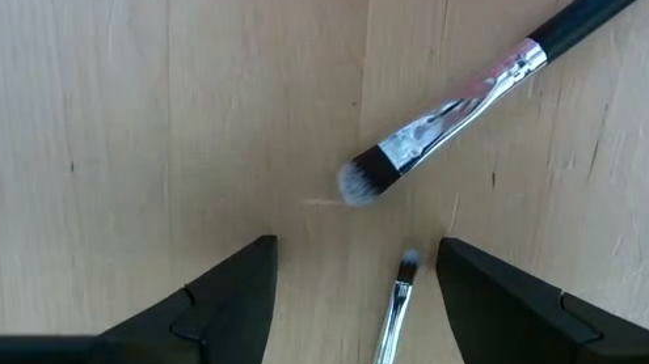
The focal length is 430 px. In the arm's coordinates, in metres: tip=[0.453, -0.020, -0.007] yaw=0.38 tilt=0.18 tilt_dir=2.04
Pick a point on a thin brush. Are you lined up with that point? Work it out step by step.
Thin brush: at (391, 326)
Where the gripper would land: (357, 254)
Offset right in the image ≈ 0.008 m
Offset up in the image ≈ -0.017 m
Image right, in the arm's axes = (cos(yaw), sin(yaw)) = (cos(0.38), sin(0.38)) = (0.929, 0.371)
Image up, in the arm's axes = (-sin(yaw), cos(yaw)) = (-0.371, 0.929)
Move = offset right × image right + offset up × image up = 0.008 × (0.929, 0.371) + (-0.017) × (-0.371, 0.929) = (0.014, -0.013) m
Goal = tip + move = (0.453, -0.020) + (0.014, -0.013) = (0.467, -0.033) m
Distance to move = √(0.014² + (-0.013)²) = 0.019 m
Lined up (within 0.02 m)? 0.019 < 0.02, so yes
